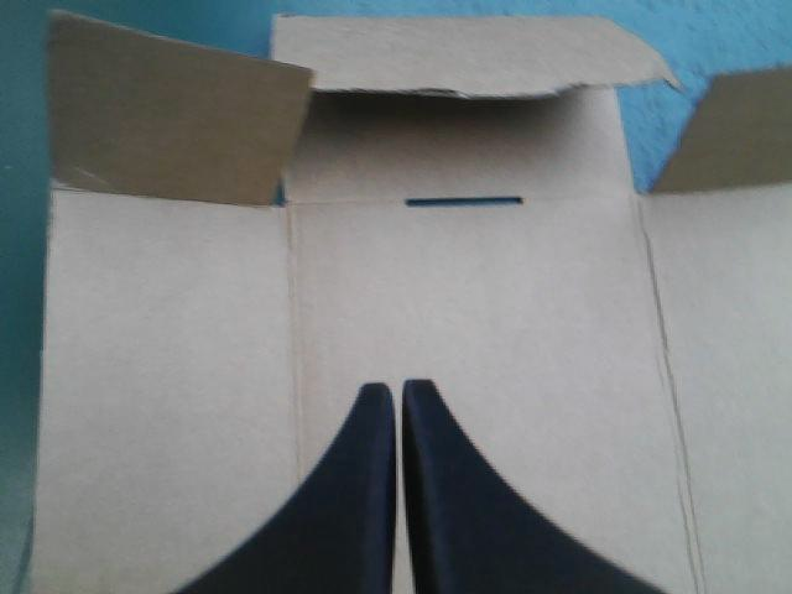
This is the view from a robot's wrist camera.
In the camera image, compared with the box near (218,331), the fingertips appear lower.
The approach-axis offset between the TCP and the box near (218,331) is 15.9 centimetres.
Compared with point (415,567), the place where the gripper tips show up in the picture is higher.
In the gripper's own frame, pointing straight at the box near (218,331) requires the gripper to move down.
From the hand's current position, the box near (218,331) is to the left.
